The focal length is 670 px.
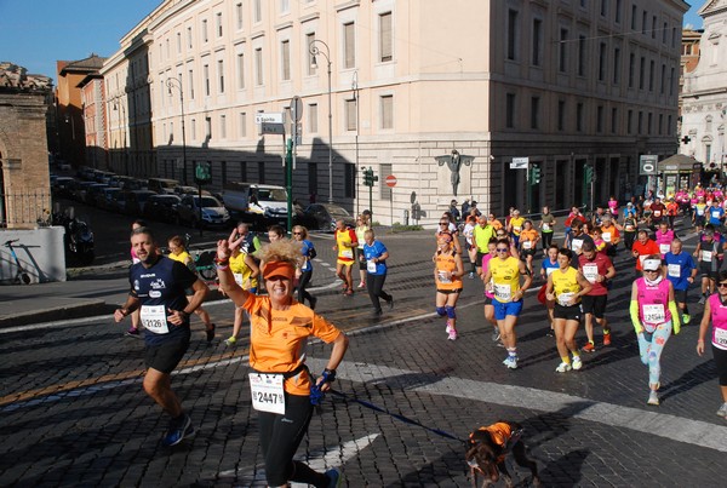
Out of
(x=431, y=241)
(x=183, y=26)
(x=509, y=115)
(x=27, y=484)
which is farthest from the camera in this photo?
(x=183, y=26)

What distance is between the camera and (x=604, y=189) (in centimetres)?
4784

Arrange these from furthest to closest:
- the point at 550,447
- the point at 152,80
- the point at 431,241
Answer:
the point at 152,80 → the point at 431,241 → the point at 550,447

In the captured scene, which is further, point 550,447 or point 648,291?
point 648,291

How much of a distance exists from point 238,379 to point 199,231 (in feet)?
78.0

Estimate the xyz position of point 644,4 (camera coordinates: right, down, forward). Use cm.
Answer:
(2129, -1821, 5066)

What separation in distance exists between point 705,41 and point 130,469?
77.1 meters

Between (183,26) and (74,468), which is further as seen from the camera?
(183,26)

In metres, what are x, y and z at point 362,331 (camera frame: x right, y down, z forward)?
(-0.01, 1.46, 11.13)

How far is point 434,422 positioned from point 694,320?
7732mm

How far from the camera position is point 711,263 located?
13.8m

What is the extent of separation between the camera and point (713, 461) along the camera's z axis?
19.4 ft

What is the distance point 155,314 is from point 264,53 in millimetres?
41649

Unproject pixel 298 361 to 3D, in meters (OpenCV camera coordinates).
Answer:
(-0.44, 0.79, 4.48)

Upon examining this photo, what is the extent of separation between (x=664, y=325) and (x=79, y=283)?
13.9 metres

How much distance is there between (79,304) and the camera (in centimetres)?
1234

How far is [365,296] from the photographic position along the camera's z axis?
15031 millimetres

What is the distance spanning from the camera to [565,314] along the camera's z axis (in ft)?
28.4

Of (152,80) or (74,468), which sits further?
(152,80)

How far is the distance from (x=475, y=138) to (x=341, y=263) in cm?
2019

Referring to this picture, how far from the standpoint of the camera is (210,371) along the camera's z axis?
8508mm

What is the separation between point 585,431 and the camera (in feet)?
21.7

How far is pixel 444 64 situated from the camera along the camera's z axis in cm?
3300
